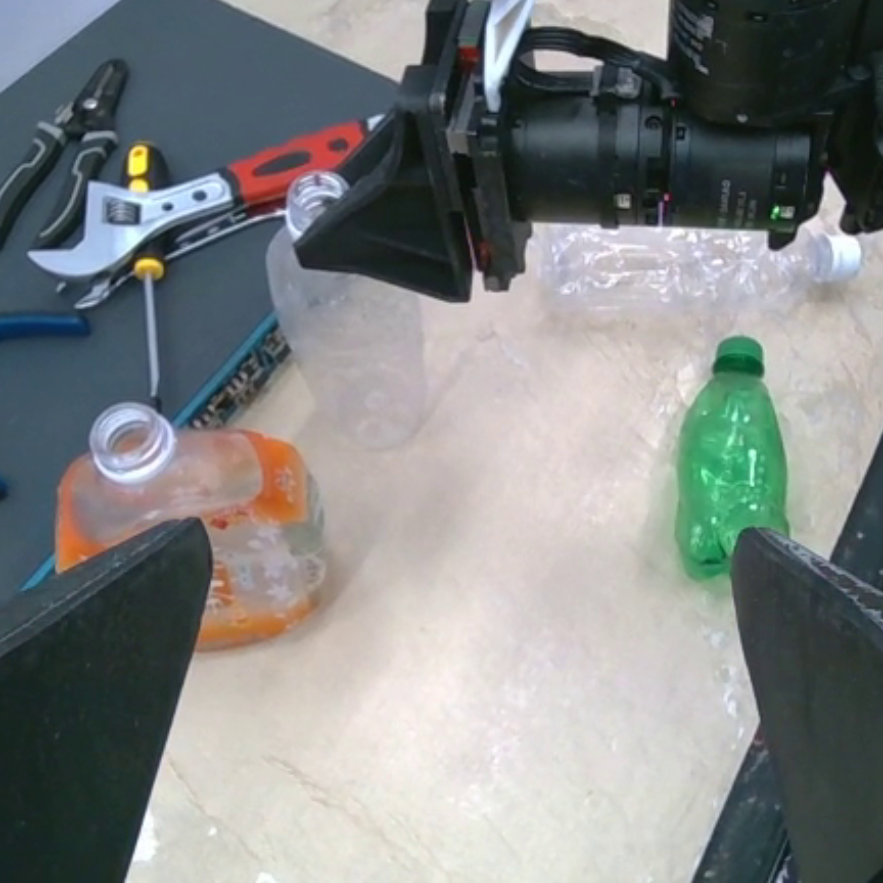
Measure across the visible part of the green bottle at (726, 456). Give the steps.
Physical size ≈ 6.1 cm
Endpoints: (677, 456), (783, 456)
Size in the image = 783 − 677 = 106 px
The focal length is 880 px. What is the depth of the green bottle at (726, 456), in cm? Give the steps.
Depth = focal length × physical size ÷ size in the image = 880 × 6.1 ÷ 106 = 50.6 cm
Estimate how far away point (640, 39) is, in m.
0.74
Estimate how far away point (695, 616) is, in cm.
50.5
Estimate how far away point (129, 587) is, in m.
0.12
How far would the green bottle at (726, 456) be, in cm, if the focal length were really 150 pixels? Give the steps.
Depth = focal length × physical size ÷ size in the image = 150 × 6.1 ÷ 106 = 8.6 cm
